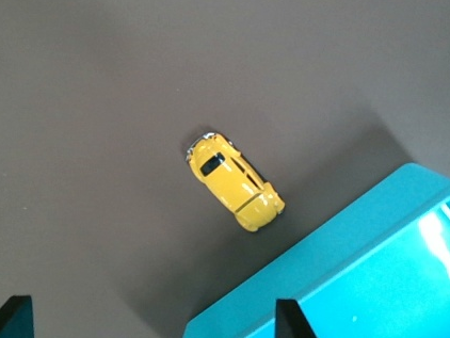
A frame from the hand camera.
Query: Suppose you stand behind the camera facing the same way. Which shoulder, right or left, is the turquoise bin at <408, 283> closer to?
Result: right
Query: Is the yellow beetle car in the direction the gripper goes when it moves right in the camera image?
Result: yes
